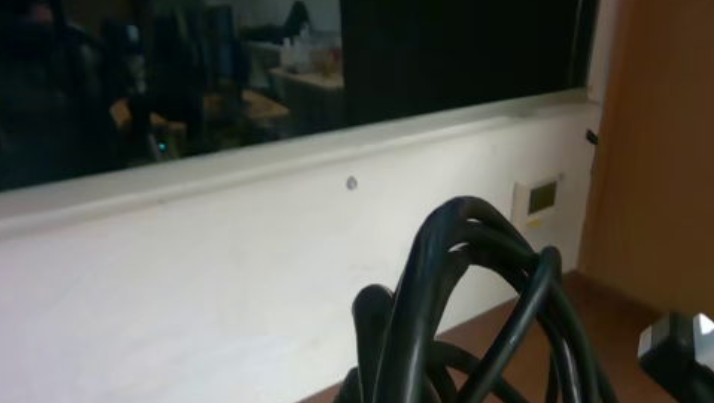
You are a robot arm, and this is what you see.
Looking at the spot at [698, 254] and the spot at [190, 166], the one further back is the spot at [698, 254].
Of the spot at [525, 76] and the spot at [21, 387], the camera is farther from the spot at [525, 76].
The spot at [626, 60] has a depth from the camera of 86.4 cm.
